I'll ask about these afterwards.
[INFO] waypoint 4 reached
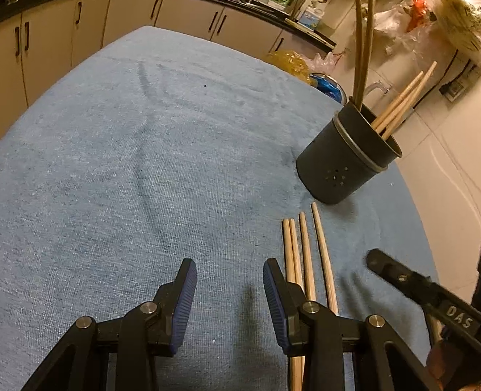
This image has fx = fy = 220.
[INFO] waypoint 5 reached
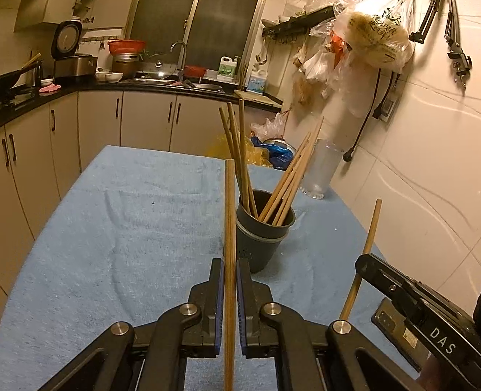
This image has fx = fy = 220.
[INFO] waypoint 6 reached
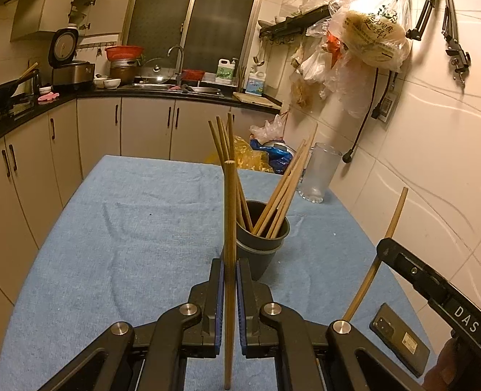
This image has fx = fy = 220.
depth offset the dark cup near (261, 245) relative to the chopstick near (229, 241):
16 cm
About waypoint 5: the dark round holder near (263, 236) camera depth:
28 cm
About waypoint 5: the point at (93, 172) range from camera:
42 cm
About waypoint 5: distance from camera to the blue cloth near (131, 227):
33 cm
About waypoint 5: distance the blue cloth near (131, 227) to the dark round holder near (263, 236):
21 cm
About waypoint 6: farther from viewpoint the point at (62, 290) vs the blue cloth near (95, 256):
The blue cloth near (95, 256)
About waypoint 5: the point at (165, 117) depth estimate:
136 cm
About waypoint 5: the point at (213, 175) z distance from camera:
54 cm
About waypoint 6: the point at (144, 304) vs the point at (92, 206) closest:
The point at (144, 304)
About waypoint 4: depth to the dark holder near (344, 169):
20 cm
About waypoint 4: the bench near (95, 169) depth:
14 cm
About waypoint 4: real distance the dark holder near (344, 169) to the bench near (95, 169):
22 cm
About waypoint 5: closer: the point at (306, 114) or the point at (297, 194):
The point at (297, 194)
